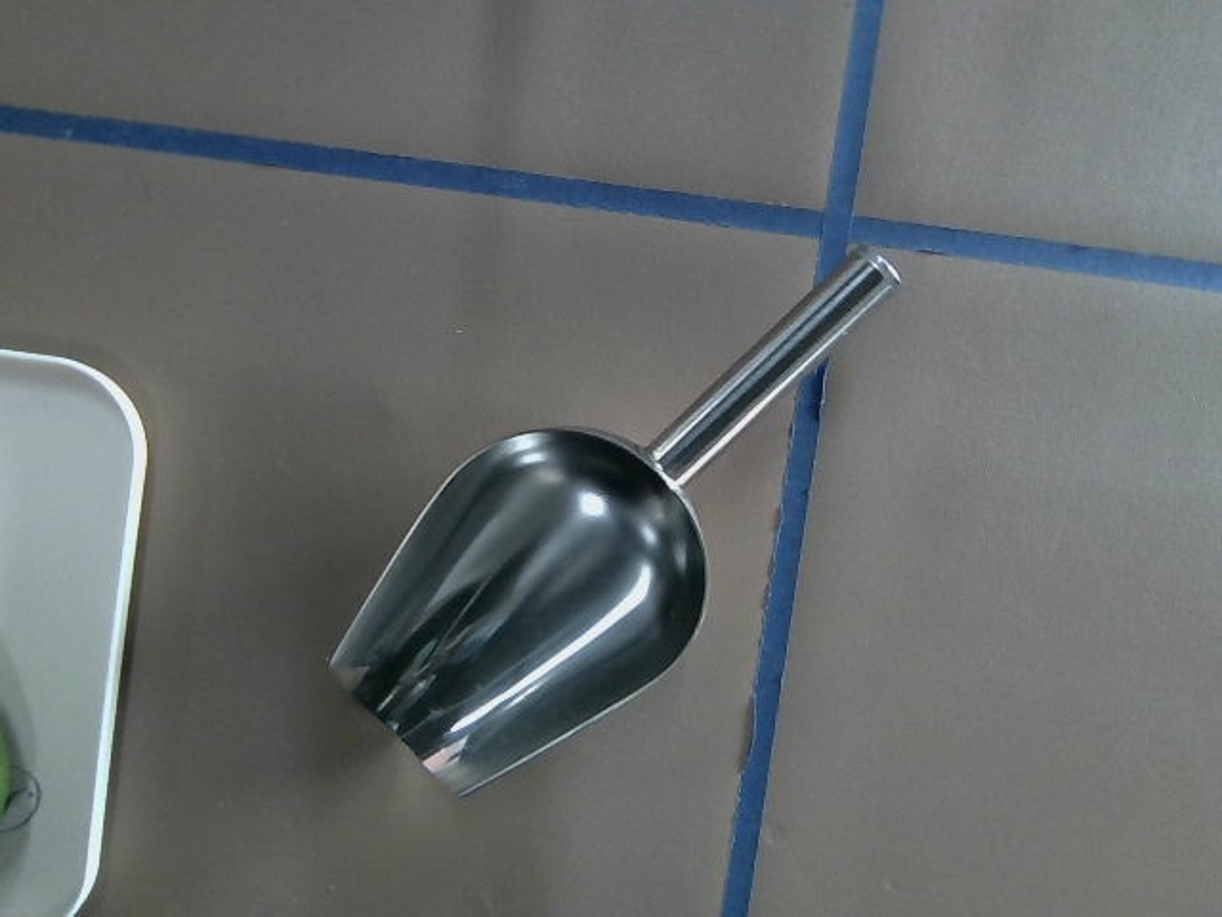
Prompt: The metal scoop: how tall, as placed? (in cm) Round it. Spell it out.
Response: six centimetres

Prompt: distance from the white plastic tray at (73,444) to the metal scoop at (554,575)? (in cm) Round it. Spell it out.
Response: nineteen centimetres

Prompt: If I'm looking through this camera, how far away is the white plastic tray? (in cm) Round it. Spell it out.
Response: thirty-three centimetres

